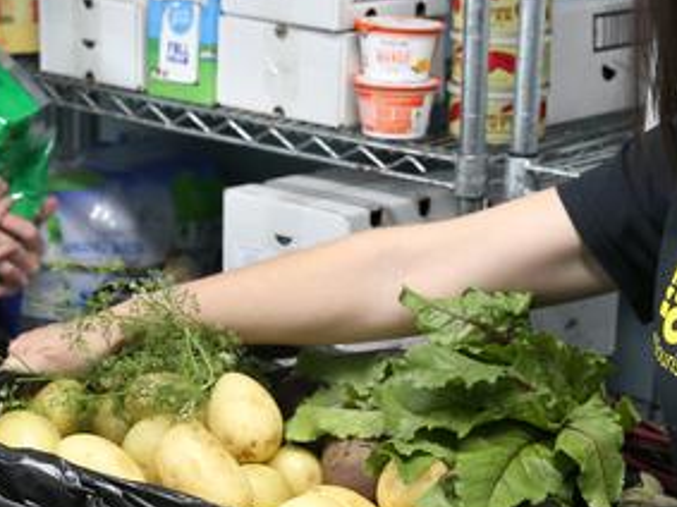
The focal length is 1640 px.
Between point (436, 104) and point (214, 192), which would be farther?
point (214, 192)

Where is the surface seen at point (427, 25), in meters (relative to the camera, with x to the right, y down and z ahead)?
(0.11, -0.28, 2.01)

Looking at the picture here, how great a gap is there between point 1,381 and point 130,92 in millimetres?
866

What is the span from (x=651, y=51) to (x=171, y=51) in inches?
38.2

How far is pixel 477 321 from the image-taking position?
4.70 feet

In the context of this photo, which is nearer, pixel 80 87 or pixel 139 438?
pixel 139 438

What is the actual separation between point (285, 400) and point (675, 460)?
0.38 meters

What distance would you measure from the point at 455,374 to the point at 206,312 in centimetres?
35

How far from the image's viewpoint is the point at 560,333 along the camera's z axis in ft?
6.98

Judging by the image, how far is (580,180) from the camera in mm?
1514

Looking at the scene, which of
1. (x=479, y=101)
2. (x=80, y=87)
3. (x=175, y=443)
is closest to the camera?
(x=175, y=443)

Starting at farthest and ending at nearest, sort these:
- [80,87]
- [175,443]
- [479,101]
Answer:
[80,87]
[479,101]
[175,443]

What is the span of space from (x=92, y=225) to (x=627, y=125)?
822 millimetres

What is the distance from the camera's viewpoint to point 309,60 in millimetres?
2099

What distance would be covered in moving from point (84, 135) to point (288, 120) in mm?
1080

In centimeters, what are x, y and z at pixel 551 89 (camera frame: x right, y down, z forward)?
(27, -21, 206)

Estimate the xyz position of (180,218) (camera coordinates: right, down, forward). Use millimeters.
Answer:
(-245, -54, 2572)

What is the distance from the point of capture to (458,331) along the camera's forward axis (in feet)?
4.70

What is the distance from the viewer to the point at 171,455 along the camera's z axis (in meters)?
1.38

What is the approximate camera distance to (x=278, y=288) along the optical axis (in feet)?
5.25

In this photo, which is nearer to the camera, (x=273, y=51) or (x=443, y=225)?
(x=443, y=225)

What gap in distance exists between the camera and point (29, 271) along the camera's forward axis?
2094 millimetres

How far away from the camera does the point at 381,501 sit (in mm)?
1392
